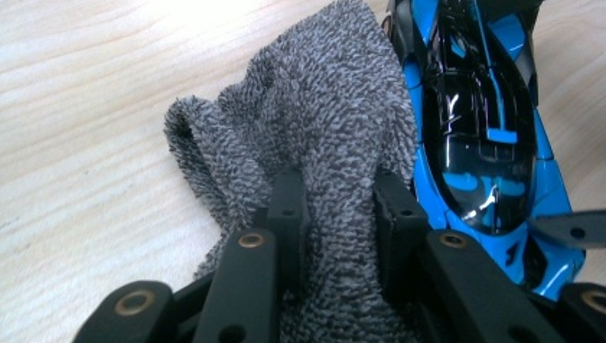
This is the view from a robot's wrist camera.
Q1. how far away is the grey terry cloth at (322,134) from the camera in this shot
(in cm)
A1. 8.1 centimetres.

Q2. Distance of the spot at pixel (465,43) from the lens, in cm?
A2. 12.2 centimetres.

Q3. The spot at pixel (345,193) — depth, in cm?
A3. 7.5 centimetres.

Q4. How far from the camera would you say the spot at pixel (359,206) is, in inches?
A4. 2.9 inches.

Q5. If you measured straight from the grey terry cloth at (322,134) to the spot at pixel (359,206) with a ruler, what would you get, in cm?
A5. 2.1 centimetres.

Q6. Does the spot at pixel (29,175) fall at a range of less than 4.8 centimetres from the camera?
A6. No.

